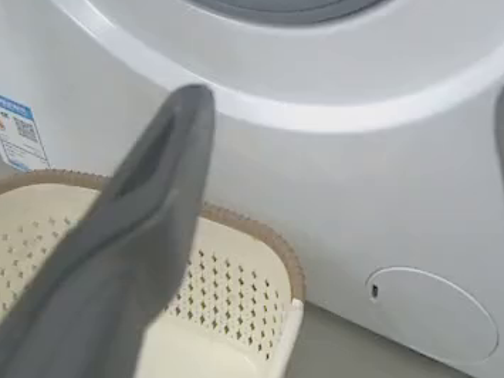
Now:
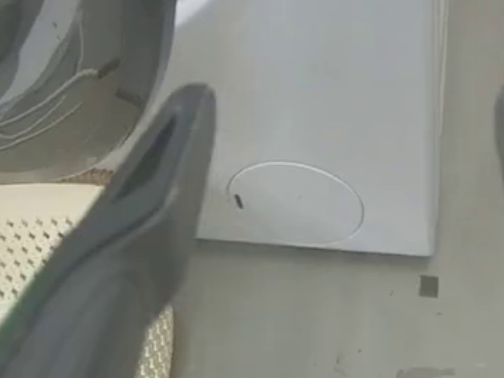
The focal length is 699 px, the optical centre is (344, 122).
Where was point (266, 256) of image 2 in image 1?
[380, 343]
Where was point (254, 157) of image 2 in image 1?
[410, 259]
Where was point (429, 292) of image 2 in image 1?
out of view
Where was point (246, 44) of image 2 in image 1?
[446, 164]
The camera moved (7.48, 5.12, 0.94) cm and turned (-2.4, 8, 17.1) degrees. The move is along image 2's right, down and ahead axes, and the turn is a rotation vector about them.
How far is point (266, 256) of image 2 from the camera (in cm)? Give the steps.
Same point in image 1: (380, 343)
Lens distortion: small
Corrected for the turn = (380, 343) rotated by (2.4, -8, -17.1) degrees = (342, 305)
Shift in x = 342 - 266 = 76 px
Pixels from centre = 342 - 344 = -2 px
Depth = (focal length * move right - pixels from centre * move ahead) / shift = (699 * 7.48 - (-2) * 0.94) / 76 = (5228.52 - (-1.88)) / 76 = 5230.4 / 76 = 68.8 cm
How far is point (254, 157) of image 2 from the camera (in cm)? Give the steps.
Same point in image 1: (410, 259)
Lens distortion: small
Corrected for the turn = (410, 259) rotated by (2.4, -8, -17.1) degrees = (346, 218)
Shift in x = 346 - 254 = 92 px
Pixels from centre = 346 - 344 = 2 px
Depth = (focal length * move right - pixels from centre * move ahead) / shift = (699 * 7.48 - 2 * 0.94) / 92 = (5228.52 - 1.88) / 92 = 5226.64 / 92 = 56.8 cm
